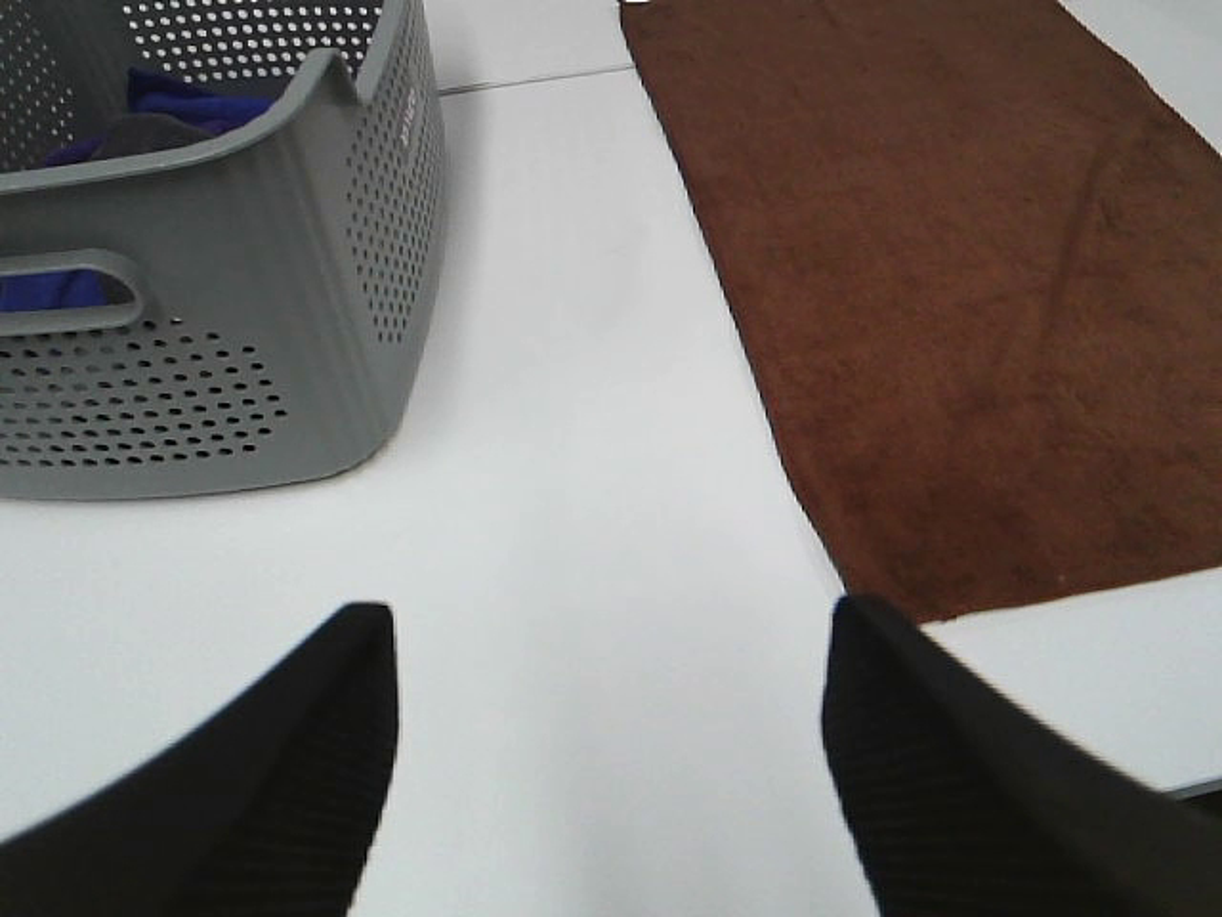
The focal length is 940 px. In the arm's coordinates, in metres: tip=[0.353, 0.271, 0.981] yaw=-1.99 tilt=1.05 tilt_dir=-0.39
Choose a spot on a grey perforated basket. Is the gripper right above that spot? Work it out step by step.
Grey perforated basket: at (273, 247)
Going straight down, the gripper lands: below the picture
Gap right in the picture ≈ -0.127 m
Gap up in the picture ≈ 0.221 m
Picture right, in the arm's axes = (cos(yaw), sin(yaw)) = (cos(-1.99), sin(-1.99)) = (-0.407, -0.913)
Picture up, in the arm's axes = (-sin(yaw), cos(yaw)) = (0.913, -0.407)
Move = gap right · picture right + gap up · picture up = -0.127 · (-0.407, -0.913) + 0.221 · (0.913, -0.407) = (0.253, 0.026) m
New position = tip + move = (0.353, 0.271) + (0.253, 0.026) = (0.606, 0.297) m
Distance to move = √(0.253² + 0.026²) = 0.254 m
Lined up (within 0.02 m)? 0.254 ≥ 0.02, so no
